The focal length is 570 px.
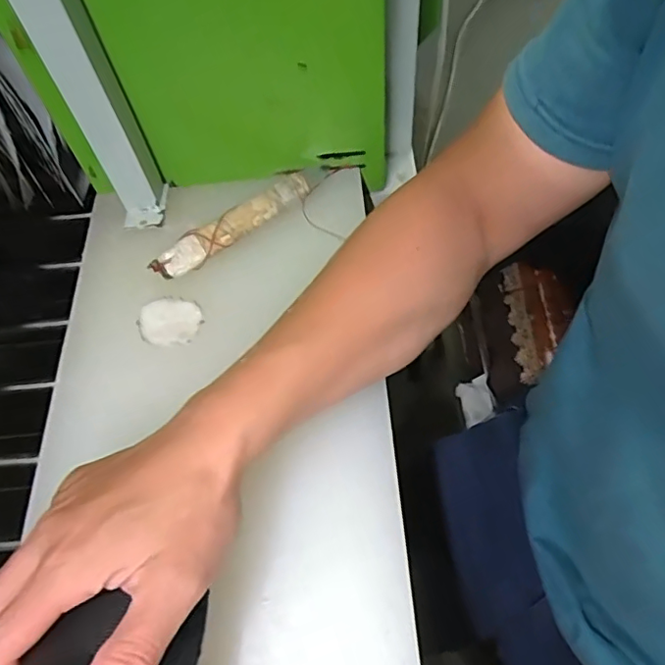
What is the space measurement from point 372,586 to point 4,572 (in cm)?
19.3

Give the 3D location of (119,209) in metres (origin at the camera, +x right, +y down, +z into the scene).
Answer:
(-0.187, -0.108, 0.495)

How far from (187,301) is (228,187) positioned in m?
0.125

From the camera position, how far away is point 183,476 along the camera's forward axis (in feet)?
0.918

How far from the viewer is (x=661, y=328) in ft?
0.964

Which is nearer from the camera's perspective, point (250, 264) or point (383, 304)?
point (383, 304)

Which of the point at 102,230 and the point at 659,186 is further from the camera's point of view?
the point at 102,230

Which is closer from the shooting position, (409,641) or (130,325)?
(409,641)

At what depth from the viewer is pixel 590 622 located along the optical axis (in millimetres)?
391

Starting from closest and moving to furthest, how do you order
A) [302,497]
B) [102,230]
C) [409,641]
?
[409,641]
[302,497]
[102,230]

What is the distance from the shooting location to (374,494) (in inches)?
13.93

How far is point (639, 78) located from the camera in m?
0.265

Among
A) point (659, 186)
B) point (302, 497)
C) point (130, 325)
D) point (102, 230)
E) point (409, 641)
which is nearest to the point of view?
point (659, 186)

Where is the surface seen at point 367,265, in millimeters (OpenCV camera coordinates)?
(22, -43, 357)

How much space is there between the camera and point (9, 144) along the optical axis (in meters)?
0.469

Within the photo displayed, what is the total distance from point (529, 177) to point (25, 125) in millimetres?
414

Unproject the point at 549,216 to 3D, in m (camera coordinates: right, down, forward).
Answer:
(0.141, -0.075, 0.366)

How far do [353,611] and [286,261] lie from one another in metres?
0.257

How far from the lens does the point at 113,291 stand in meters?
0.443

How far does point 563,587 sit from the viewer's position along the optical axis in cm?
40.2

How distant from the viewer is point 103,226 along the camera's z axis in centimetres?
48.8

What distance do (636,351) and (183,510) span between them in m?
0.262

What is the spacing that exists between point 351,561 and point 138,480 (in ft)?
0.449
